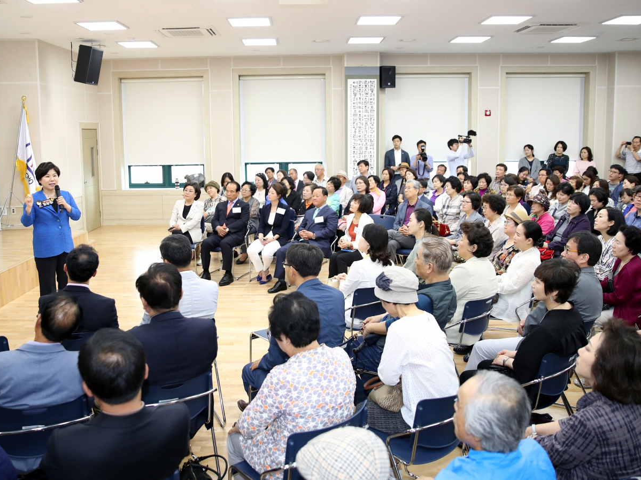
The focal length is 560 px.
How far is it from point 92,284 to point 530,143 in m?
10.4

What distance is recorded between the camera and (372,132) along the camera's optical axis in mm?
12545

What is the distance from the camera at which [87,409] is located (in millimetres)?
2490

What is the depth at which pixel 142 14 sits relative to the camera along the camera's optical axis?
8.19m

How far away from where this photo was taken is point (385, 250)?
4.37 meters

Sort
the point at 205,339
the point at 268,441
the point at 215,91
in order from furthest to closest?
the point at 215,91 > the point at 205,339 > the point at 268,441

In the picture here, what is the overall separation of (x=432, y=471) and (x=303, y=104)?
1061cm

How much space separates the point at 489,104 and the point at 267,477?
12.0 m

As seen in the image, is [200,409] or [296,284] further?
[296,284]

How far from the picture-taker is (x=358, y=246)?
4.86m

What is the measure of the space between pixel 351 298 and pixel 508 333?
6.11ft

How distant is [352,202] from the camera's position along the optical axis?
22.2 feet

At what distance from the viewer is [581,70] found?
13.1 meters

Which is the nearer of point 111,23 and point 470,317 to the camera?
point 470,317

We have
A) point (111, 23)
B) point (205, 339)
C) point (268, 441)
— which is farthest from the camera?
point (111, 23)

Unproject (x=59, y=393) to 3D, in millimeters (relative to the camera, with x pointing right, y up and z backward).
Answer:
(-1147, -674, -2426)

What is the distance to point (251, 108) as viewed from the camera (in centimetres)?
1276

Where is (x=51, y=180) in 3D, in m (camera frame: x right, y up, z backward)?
(-2.37, 0.52, -4.85)

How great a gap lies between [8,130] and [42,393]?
8837 millimetres

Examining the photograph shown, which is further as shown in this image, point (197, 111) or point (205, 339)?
point (197, 111)

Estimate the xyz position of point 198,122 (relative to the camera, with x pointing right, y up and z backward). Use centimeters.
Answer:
(-277, 267, -1269)

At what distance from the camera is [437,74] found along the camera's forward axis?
1291cm

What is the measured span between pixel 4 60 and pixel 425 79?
8.59 metres
